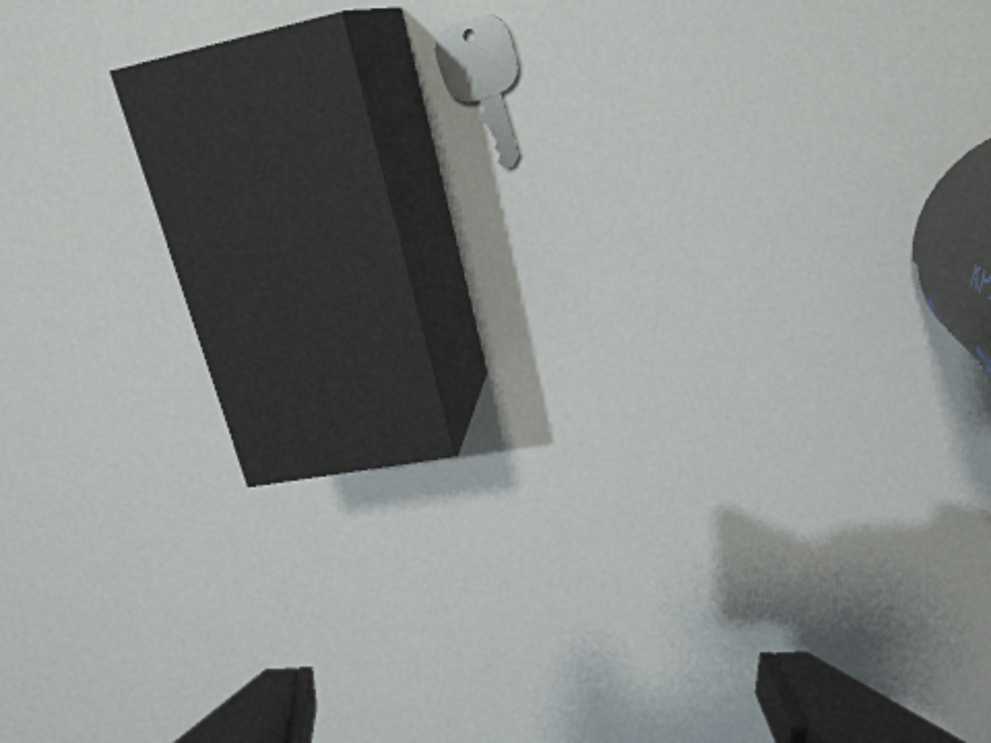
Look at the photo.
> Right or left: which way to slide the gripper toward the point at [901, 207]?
Right.
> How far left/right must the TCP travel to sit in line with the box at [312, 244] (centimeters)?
4.9 centimeters left.
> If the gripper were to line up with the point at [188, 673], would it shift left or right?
Left.
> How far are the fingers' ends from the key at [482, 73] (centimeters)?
Roughly 22.6 centimeters.
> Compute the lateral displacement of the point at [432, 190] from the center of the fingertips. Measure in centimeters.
1.6 centimeters left.
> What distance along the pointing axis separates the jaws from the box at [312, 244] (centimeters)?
Roughly 15.7 centimeters.
